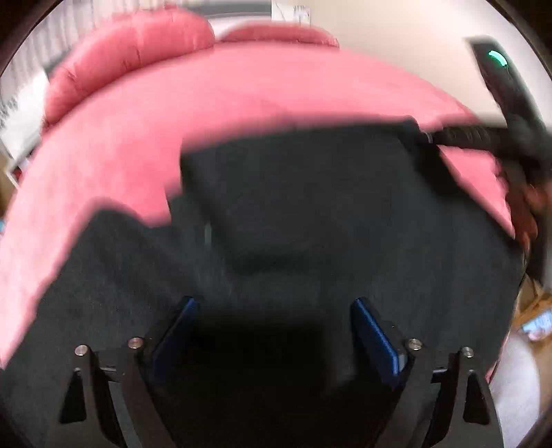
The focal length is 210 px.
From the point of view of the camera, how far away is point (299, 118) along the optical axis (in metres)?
0.215

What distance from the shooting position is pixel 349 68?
42.0 centimetres

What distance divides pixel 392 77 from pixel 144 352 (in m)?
0.786

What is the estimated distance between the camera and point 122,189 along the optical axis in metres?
0.158

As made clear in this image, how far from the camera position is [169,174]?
0.165m

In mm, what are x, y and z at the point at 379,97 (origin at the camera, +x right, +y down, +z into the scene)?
(200, -274, 303)

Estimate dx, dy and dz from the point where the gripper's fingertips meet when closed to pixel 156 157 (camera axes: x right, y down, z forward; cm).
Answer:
(-11.9, -11.9, 4.8)

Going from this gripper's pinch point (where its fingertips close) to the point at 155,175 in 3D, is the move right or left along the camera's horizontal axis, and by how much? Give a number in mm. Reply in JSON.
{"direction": "left", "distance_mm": 108}

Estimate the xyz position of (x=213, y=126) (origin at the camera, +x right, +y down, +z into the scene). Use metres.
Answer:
(-0.068, -0.127, 0.205)

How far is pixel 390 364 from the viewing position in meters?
0.062

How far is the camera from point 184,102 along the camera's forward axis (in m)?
0.250

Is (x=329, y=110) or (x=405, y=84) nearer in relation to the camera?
(x=329, y=110)

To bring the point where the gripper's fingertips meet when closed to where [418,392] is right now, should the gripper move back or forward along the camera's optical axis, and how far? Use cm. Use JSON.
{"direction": "back", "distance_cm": 9.0}

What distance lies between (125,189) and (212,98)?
0.623ft

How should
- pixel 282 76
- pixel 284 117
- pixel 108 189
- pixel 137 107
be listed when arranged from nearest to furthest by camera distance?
pixel 108 189 → pixel 284 117 → pixel 137 107 → pixel 282 76

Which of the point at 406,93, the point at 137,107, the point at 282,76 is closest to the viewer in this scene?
the point at 137,107

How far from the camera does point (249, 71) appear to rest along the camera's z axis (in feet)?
1.109

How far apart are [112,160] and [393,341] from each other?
29.7 cm

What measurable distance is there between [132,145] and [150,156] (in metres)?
0.051

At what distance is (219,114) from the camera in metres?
0.220

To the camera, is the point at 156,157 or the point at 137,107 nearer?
the point at 156,157

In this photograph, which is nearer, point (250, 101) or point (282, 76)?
point (250, 101)

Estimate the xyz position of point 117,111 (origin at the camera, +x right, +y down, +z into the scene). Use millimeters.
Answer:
(-300, -247, 266)

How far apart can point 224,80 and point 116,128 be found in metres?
0.208

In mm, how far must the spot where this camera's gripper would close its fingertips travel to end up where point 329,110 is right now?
243

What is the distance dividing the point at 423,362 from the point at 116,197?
0.787ft

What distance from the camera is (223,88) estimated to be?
276 millimetres
